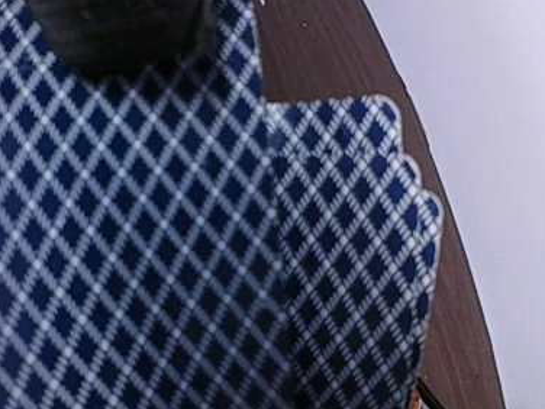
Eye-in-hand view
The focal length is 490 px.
Q: What's the depth of the spot at pixel (489, 361) in this frame? Use centimetres. Number only.
A: 47.8
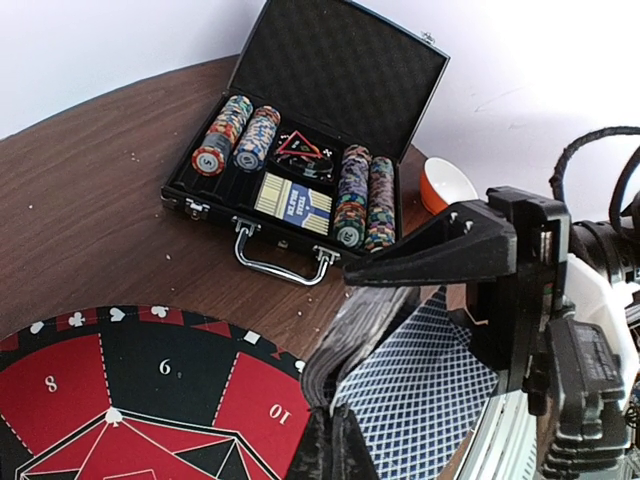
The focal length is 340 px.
Q: What's the depth of the spot at pixel (411, 26) in this frame? Use centimetres. Number only.
A: 56.0
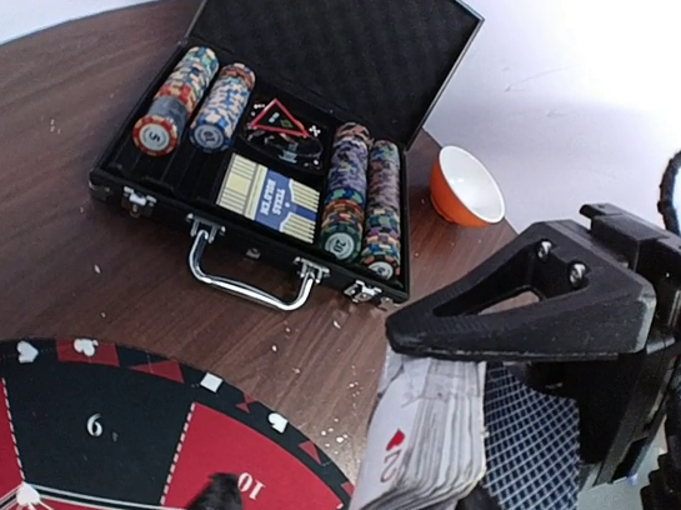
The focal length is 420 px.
Q: What's the depth of the spot at pixel (569, 58) in this frame? Use centimetres. Number only.
A: 51.8
